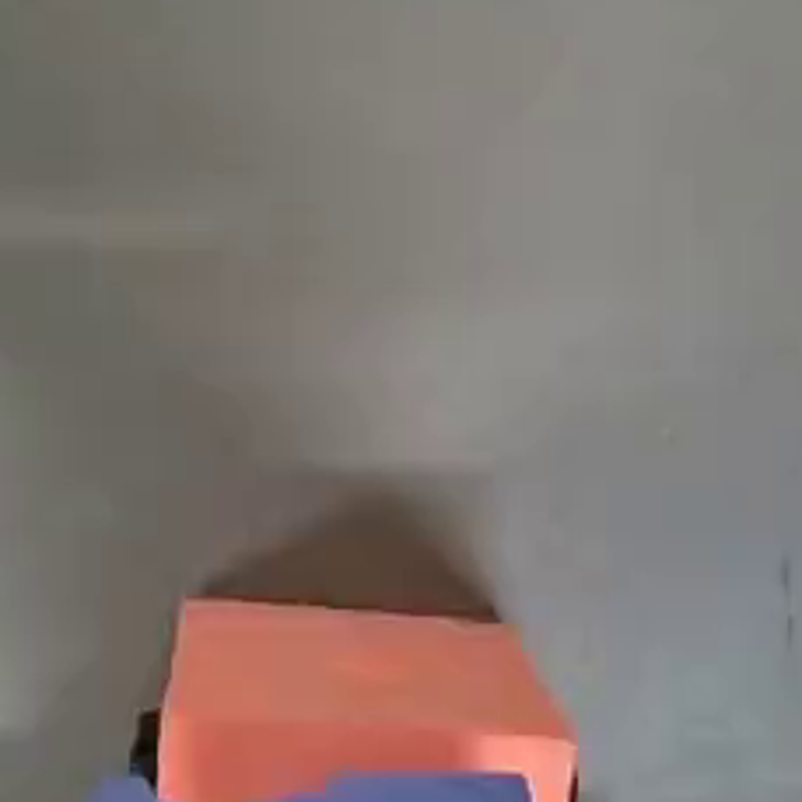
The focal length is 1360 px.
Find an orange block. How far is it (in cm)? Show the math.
Location: (292, 695)
Edge pixels: (172, 668), (574, 780)
Size in the image = sqrt((574 - 172)^2 + (780 - 668)^2) = 417 px
Actual size ≈ 6.2 cm
Depth = focal length * actual size / size in the image = 1360 * 6.2 / 417 = 20.2 cm
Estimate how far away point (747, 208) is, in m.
0.247
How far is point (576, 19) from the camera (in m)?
0.239
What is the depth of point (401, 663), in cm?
22.4
